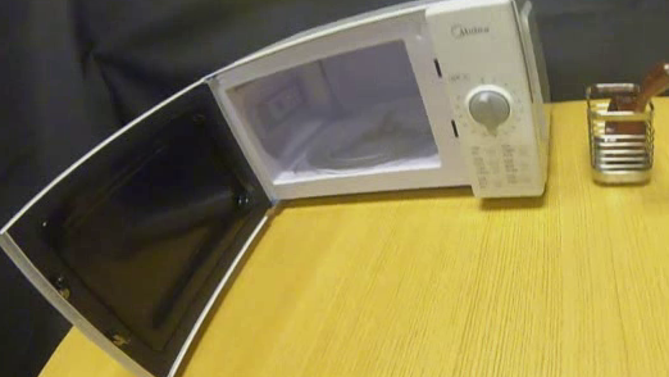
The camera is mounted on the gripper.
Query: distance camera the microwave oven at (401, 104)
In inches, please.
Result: 20.3 inches
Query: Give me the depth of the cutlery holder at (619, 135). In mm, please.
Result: 356 millimeters
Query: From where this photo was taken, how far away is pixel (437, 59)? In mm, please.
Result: 383 millimeters
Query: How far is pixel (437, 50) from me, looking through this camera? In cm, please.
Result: 36.1 centimeters
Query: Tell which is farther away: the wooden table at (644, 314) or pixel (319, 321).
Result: pixel (319, 321)
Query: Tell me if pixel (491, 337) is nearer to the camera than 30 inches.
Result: yes
